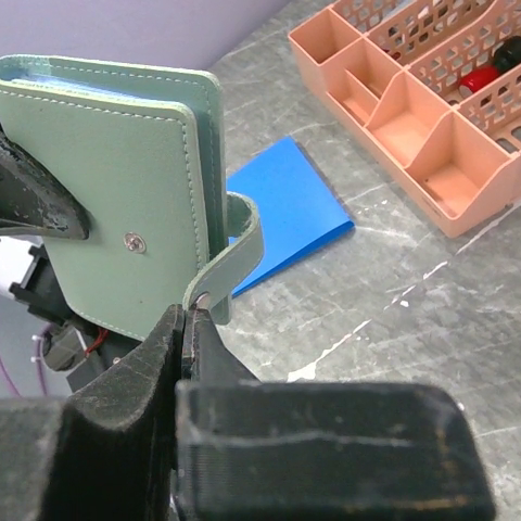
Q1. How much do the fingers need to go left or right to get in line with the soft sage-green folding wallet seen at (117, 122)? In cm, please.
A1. left: 2.0 cm

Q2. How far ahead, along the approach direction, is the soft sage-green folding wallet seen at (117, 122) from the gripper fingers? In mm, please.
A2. 34 mm

